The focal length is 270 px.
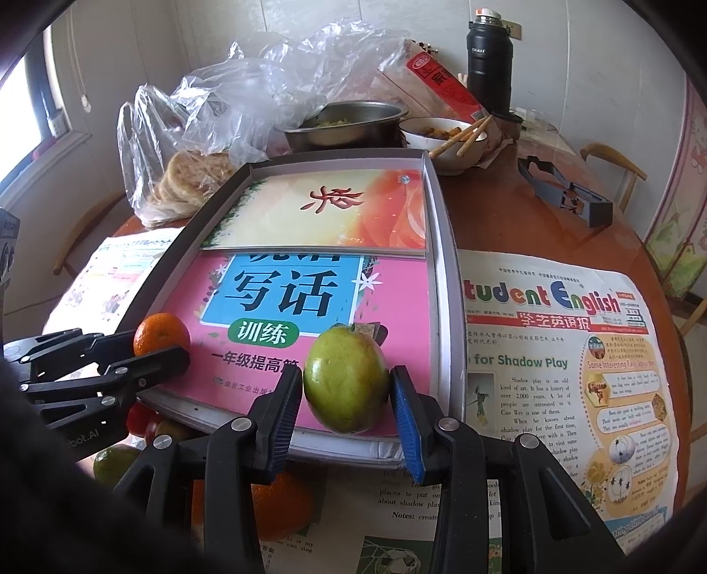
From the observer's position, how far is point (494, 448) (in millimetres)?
68

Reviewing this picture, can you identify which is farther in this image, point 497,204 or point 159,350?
point 497,204

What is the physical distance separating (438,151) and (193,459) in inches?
10.38

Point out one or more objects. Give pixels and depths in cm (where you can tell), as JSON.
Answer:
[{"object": "black thermos", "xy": [488, 58]}, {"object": "green fruit", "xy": [346, 379], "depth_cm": 10.4}, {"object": "white bowl", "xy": [442, 133], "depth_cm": 31.2}]

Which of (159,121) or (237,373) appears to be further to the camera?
(159,121)

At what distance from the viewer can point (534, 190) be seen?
26.5 cm

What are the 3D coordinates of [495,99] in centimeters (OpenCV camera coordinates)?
(30.4, -42.0, 38.5)

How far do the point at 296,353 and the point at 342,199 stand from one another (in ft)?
0.51

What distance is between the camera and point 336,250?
0.670 feet

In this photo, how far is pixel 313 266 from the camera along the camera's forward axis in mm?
202

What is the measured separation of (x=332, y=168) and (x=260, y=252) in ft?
0.47

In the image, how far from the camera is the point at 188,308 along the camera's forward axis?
19.2cm

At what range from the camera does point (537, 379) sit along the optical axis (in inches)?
5.34

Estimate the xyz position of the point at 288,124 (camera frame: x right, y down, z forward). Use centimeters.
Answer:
(-7.2, -21.4, 27.3)

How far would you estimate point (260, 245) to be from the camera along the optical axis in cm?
21.5

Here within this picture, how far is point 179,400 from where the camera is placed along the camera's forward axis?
0.451 ft

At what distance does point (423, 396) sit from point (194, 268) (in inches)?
8.76

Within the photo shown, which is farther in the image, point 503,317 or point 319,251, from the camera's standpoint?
point 319,251
